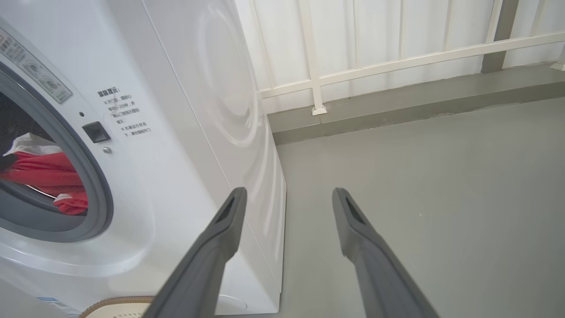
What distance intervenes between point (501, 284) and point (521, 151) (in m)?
0.520

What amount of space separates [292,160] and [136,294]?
28.58 inches

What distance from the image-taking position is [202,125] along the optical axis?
0.262 metres

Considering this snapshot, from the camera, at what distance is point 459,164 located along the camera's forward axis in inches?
27.70

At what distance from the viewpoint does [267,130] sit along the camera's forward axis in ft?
2.093

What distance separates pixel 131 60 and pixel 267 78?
3.318 ft

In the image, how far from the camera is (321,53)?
40.78 inches

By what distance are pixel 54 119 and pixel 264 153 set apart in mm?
387

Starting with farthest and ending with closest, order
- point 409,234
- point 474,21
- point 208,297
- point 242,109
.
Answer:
1. point 474,21
2. point 409,234
3. point 242,109
4. point 208,297

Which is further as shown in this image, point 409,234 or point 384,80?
point 384,80

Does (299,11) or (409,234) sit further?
(299,11)

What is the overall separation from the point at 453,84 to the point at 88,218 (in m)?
1.435

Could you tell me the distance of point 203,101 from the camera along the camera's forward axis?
10.77 inches

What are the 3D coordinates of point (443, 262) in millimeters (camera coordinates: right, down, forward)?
(353, 189, 476)

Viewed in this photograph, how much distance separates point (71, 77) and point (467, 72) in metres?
1.530

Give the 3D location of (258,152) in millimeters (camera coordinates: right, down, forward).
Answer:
(-58, -56, 506)

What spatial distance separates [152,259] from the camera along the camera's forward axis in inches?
13.45

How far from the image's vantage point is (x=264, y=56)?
1.035m

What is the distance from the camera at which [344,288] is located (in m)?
0.484

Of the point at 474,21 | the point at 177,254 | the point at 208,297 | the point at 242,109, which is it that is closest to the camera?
the point at 208,297

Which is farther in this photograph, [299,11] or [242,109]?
[299,11]

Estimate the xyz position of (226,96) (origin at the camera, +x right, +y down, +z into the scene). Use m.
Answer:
(-0.093, -0.131, 0.356)

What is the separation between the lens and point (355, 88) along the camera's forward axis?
118.0cm
